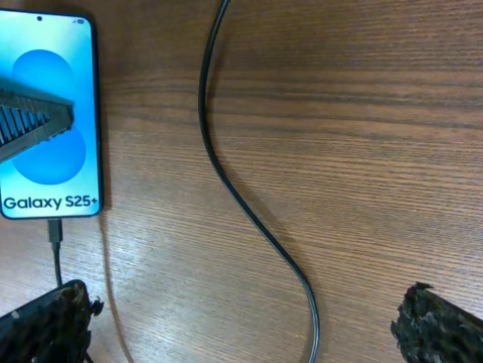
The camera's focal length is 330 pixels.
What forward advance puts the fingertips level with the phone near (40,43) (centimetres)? Approximately 19.4 centimetres
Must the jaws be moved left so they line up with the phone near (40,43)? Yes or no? Yes
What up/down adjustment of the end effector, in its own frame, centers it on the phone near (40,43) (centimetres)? Up 6.3 centimetres
